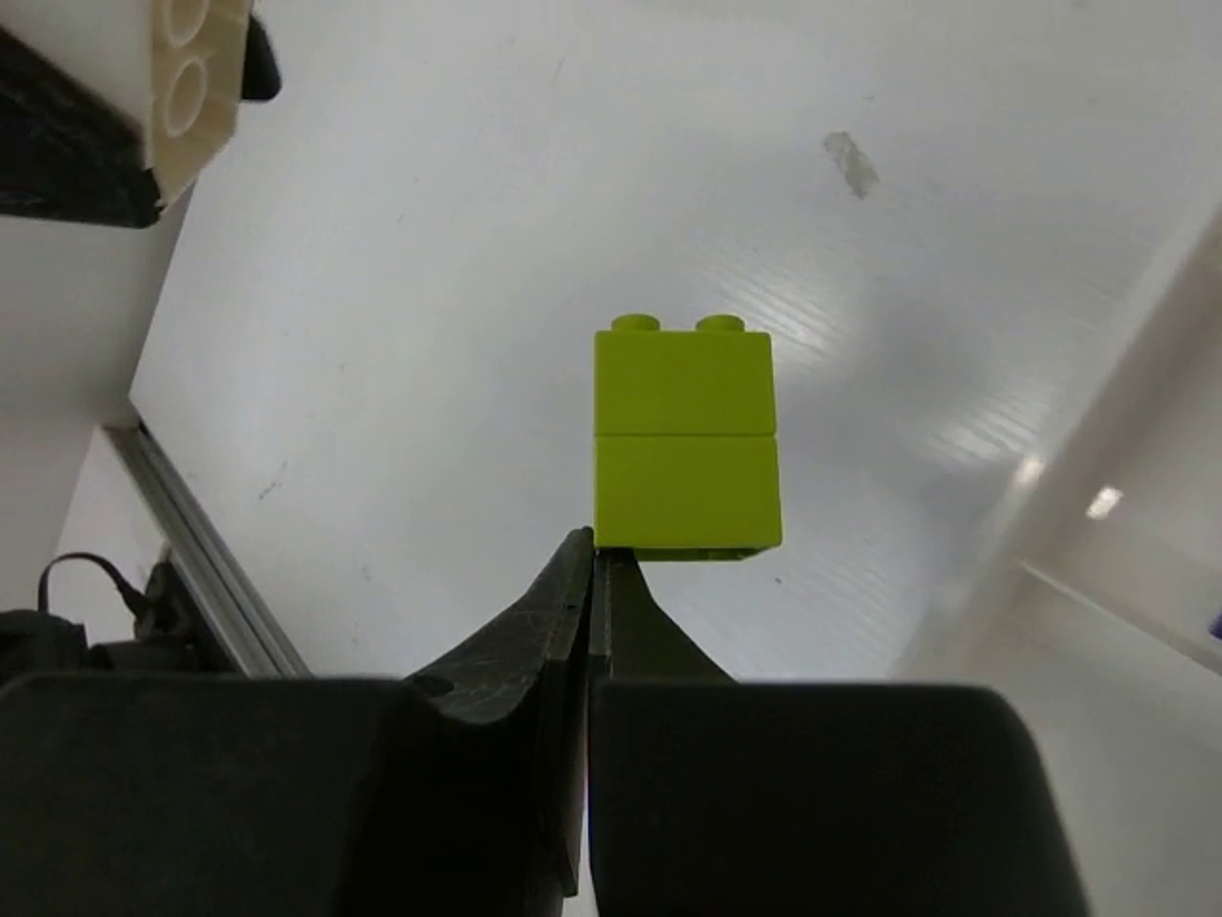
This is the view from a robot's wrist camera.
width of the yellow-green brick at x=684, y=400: 0.030 m
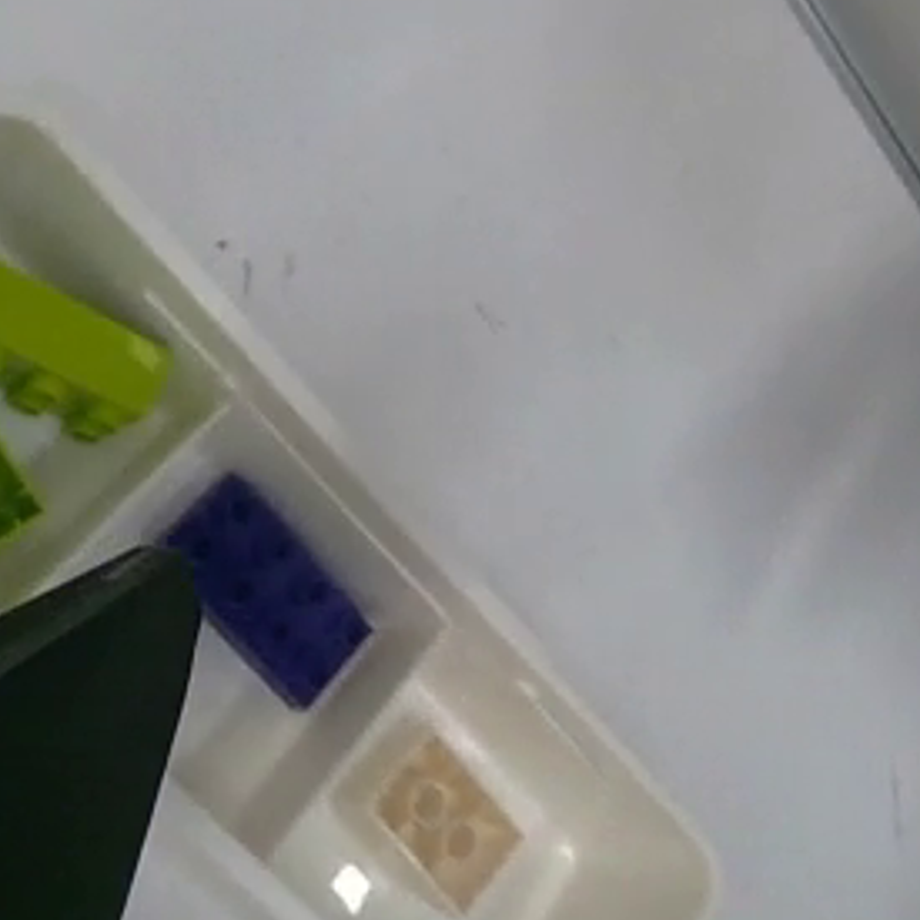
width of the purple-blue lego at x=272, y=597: 0.033 m
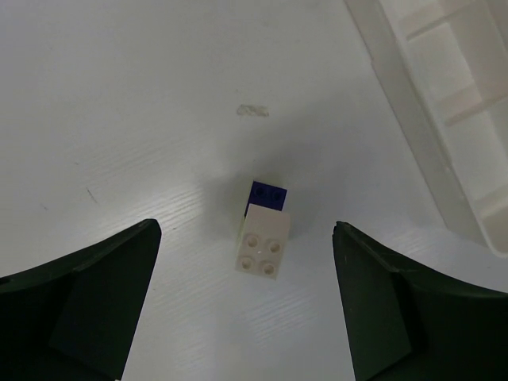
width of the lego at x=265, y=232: 0.032 m
